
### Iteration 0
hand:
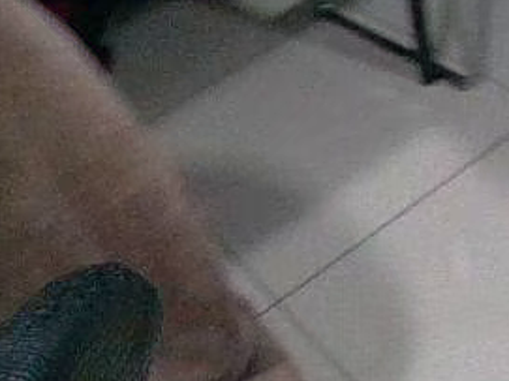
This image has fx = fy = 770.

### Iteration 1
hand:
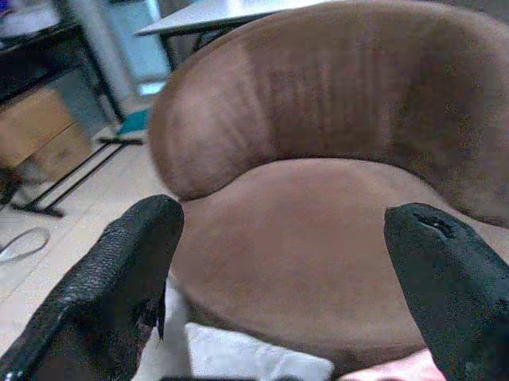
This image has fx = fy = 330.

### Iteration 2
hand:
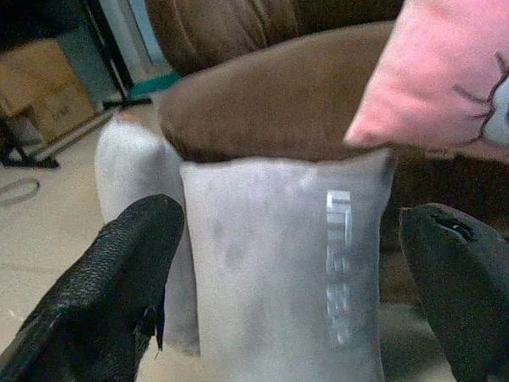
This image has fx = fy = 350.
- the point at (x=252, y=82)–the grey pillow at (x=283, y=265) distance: 28.8 cm.
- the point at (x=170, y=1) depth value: 66.6 cm.
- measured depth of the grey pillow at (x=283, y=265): 35.3 cm.
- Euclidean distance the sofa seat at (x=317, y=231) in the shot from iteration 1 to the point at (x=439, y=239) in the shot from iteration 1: 59.5 cm.
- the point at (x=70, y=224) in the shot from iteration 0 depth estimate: 49.2 cm.
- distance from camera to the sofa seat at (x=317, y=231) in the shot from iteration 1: 66.0 cm.
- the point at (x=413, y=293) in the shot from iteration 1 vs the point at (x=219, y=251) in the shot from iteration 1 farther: The point at (x=219, y=251) in the shot from iteration 1.
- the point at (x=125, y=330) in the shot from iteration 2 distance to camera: 6.7 cm.
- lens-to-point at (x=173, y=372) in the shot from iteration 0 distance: 53.0 cm.
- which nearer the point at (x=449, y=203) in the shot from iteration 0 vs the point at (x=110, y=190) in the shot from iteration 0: The point at (x=110, y=190) in the shot from iteration 0.
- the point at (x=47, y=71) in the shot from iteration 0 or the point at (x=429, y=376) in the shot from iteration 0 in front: The point at (x=47, y=71) in the shot from iteration 0.
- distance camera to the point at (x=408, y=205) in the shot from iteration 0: 115.8 cm.
